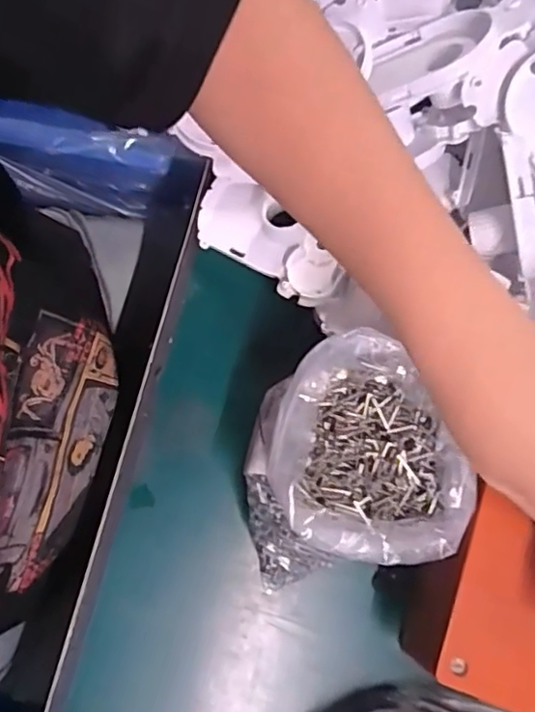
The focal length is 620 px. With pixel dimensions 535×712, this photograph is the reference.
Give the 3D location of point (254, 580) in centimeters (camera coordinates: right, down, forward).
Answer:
(-0.9, 13.1, 36.6)

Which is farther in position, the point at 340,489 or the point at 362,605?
the point at 362,605

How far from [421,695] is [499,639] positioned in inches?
2.87

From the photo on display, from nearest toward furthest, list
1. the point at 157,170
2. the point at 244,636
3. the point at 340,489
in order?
the point at 340,489
the point at 244,636
the point at 157,170

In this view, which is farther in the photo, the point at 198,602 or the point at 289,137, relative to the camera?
the point at 198,602

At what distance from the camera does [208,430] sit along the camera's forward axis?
0.375 metres

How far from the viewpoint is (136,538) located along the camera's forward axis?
1.189 feet

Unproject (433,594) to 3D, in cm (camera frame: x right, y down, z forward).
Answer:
(8.8, 13.0, 35.3)

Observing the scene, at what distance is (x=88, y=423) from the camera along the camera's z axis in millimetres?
401

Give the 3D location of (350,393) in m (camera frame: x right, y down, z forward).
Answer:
(0.041, 0.019, 0.326)

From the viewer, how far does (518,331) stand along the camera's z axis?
0.864 feet

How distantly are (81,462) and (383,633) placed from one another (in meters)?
0.215

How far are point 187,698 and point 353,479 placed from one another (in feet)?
0.537

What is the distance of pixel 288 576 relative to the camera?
36.0cm

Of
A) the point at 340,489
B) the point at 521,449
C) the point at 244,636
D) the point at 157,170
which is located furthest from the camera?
the point at 157,170

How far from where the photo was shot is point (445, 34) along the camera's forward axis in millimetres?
386

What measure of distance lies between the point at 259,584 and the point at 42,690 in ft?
0.921

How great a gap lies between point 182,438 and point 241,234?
0.435 feet

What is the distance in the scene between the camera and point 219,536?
14.36 inches

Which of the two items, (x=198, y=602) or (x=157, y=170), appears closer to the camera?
(x=198, y=602)

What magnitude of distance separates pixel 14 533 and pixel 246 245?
8.87 inches

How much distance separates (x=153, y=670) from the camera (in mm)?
353

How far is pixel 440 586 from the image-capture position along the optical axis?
0.352 m
